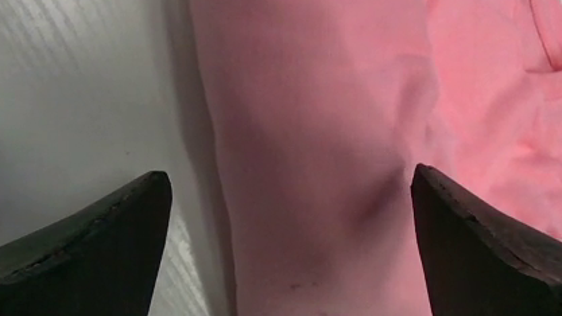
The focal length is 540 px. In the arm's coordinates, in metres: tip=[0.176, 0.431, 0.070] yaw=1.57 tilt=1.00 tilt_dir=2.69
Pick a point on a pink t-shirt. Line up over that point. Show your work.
Pink t-shirt: pixel (384, 31)
Where the gripper would land: (283, 180)
Gap right in the picture ≈ 0.029 m
Gap up in the picture ≈ 0.042 m
Picture right, in the arm's axes = (cos(yaw), sin(yaw)) = (cos(1.57), sin(1.57)) = (0.001, 1.000)
Picture up, in the arm's axes = (-sin(yaw), cos(yaw)) = (-1.000, 0.001)
Move = gap right · picture right + gap up · picture up = 0.029 · (0.001, 1.000) + 0.042 · (-1.000, 0.001) = (-0.042, 0.029) m
Target = tip + move = (0.176, 0.431) + (-0.042, 0.029) = (0.134, 0.460) m
Length of the move = √((-0.042)² + 0.029²) = 0.051 m
Lined up before the move (within 0.02 m)? 0.051 ≥ 0.02, so no
